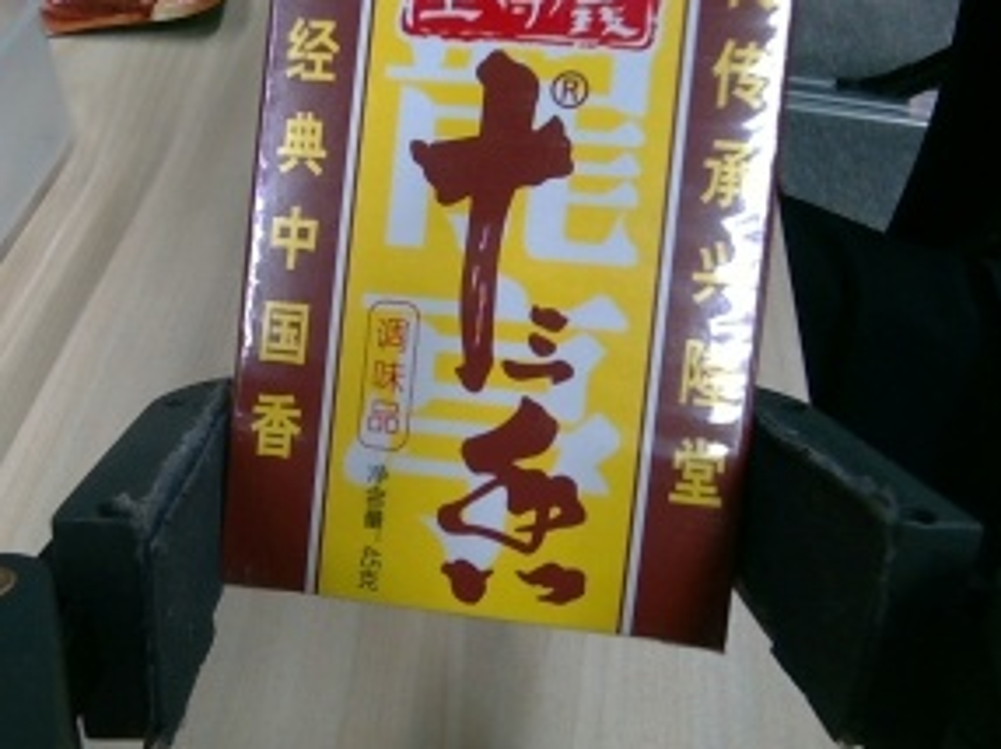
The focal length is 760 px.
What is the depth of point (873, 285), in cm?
30.4
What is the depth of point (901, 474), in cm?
7.3
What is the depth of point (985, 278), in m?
0.299
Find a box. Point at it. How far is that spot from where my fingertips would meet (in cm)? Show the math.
Where the fingertips would meet: pixel (471, 435), depth: about 11.4 cm
Box: pixel (516, 148), depth: about 8.7 cm
Ahead = object depth - fingertip depth = 8.7 - 11.4 = -2.7 cm
Right of the fingertips: about 0.3 cm
Down from the fingertips: about -3.5 cm
Total distance = sqrt(ahead^2 + right^2 + down^2) = sqrt((-2.7)^2 + 0.3^2 + (-3.5)^2) = 4.4 cm
